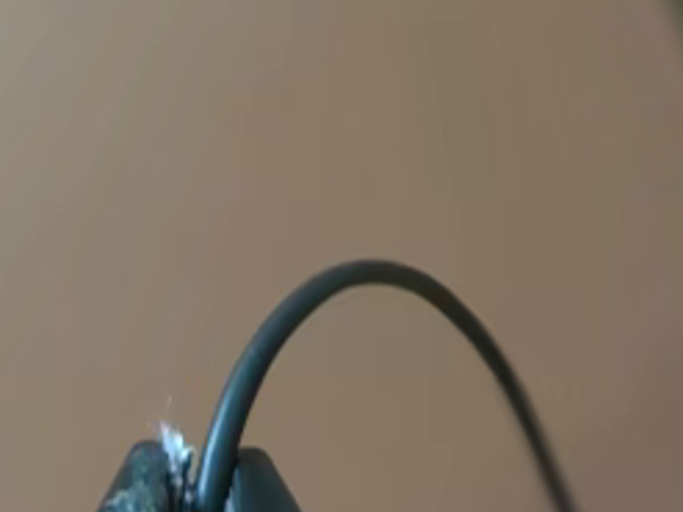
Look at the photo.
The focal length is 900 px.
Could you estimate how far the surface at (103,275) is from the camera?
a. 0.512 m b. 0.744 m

a

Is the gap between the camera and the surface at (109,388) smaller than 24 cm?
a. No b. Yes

a

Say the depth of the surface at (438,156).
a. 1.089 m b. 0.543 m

b

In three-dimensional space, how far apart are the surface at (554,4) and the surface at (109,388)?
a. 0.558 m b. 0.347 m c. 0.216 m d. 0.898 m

b

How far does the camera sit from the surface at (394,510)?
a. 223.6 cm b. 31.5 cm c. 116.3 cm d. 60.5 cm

d

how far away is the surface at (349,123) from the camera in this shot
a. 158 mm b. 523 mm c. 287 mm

b

